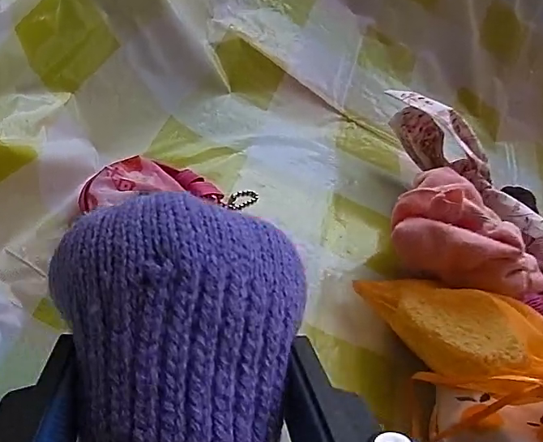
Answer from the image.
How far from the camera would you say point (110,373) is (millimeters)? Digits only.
95
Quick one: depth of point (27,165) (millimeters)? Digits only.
200
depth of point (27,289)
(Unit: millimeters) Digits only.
195
